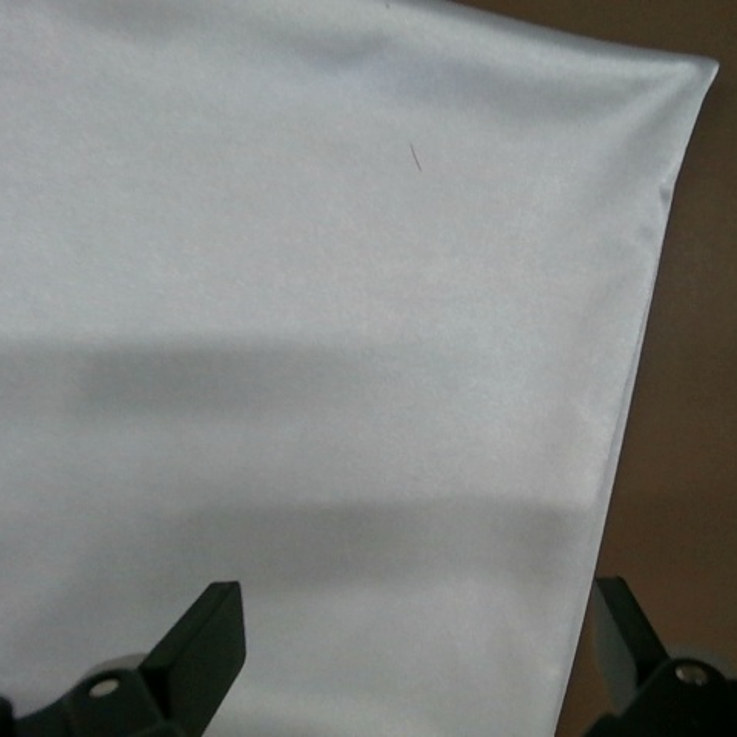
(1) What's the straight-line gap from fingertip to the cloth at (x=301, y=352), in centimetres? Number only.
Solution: 11.9
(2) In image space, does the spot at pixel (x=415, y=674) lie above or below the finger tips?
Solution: below
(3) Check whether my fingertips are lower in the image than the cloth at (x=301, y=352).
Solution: yes
